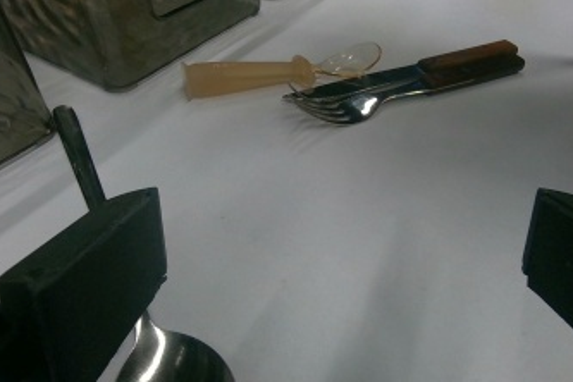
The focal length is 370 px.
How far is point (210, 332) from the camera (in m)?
0.129
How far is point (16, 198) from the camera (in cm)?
15.6
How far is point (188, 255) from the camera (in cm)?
14.8
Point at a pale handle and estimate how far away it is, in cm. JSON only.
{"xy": [214, 78], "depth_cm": 21.2}
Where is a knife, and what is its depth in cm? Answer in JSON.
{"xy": [384, 80], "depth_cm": 24.4}
